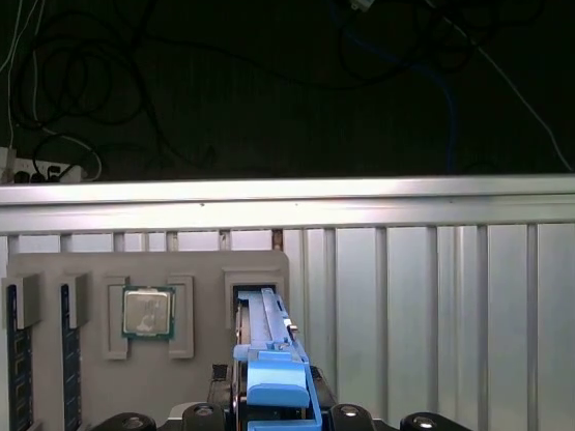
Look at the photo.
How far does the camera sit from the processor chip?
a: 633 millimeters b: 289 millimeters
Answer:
b
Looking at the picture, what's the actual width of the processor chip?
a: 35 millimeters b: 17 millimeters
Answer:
a
